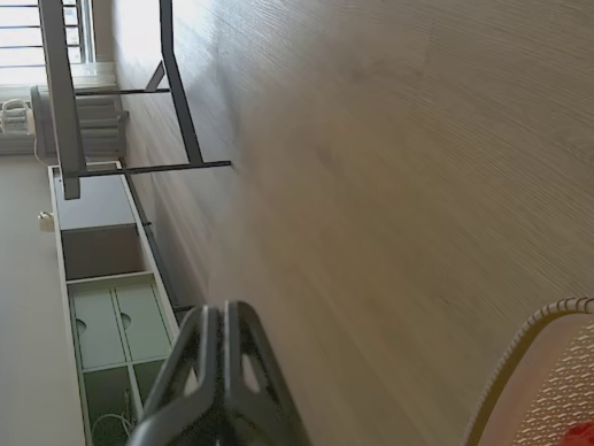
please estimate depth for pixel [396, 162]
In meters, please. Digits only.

0.84

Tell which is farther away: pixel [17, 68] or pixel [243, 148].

pixel [17, 68]

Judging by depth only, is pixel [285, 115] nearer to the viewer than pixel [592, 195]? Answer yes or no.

no

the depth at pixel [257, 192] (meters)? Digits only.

1.39

